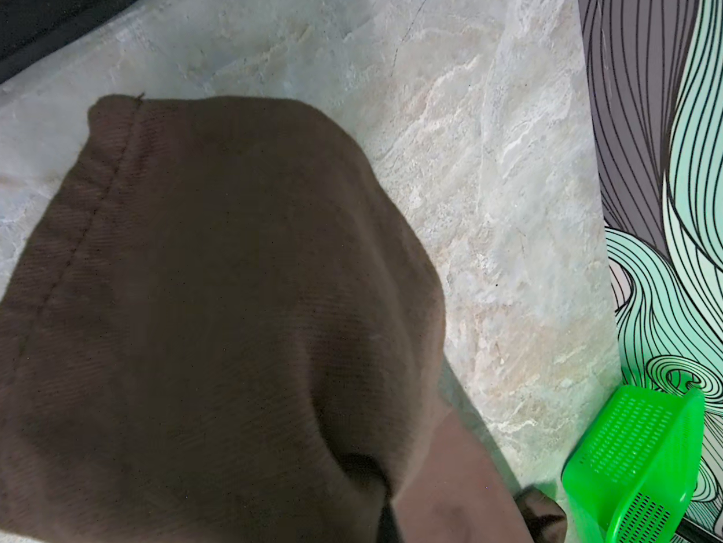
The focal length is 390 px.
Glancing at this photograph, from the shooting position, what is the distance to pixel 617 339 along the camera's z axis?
1.945 feet

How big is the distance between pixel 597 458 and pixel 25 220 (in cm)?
69.6

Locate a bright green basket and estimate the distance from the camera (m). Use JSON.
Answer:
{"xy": [631, 477], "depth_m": 0.521}

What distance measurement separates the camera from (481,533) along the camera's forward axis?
0.43 m

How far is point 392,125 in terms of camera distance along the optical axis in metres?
0.28

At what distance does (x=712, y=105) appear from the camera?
1.191 feet

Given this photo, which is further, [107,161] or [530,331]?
[530,331]

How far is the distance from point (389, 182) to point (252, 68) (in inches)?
4.42

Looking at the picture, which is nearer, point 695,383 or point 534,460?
point 534,460

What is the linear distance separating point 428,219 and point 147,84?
0.667ft

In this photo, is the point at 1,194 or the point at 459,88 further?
the point at 459,88

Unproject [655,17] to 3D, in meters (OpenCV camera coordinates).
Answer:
(0.256, -0.206, 0.351)

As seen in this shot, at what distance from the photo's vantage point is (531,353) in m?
0.46

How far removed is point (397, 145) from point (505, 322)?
0.742ft

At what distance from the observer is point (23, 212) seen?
0.17 m

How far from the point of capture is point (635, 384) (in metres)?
0.68

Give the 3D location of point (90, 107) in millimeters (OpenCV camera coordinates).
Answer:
(-122, -68, 179)

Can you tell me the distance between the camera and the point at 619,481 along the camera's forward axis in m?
0.53
